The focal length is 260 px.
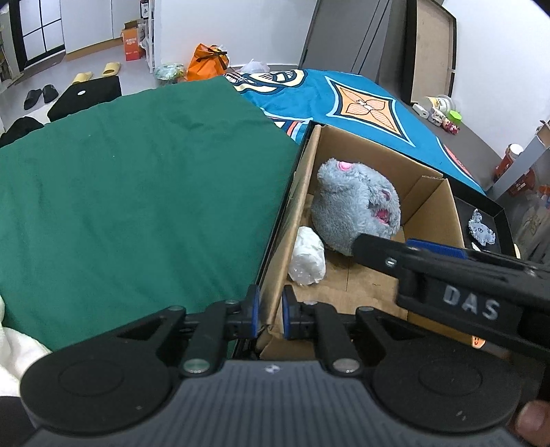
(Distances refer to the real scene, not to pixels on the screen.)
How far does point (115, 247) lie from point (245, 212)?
5.77 inches

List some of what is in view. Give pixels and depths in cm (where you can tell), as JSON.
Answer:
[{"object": "box", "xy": [299, 219]}, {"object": "tray", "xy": [502, 219]}, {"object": "small toy", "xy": [480, 230], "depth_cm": 30.1}, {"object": "wad", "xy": [308, 255], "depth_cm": 20.1}, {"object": "plush", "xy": [356, 209], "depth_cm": 19.9}]

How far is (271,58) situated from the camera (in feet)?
4.291

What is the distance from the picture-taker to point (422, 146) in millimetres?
425

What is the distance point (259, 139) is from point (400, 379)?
1.131ft

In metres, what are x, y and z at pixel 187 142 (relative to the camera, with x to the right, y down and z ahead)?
(-0.115, -0.119, 0.325)

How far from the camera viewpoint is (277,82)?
454 millimetres

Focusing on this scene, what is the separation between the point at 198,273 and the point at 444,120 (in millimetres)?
775

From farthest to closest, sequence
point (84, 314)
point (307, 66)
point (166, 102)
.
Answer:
point (307, 66) > point (166, 102) > point (84, 314)

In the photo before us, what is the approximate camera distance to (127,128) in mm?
323

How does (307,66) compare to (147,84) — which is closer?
(147,84)

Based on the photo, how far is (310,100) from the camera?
430 mm

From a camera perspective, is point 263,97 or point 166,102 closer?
point 166,102

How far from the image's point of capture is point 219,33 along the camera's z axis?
1.041 metres

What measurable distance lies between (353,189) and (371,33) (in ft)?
4.007

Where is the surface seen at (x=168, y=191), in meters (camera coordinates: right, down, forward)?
(-0.118, -0.043, 0.276)

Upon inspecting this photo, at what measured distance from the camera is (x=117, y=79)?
0.790 m

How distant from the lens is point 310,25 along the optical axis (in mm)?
1181
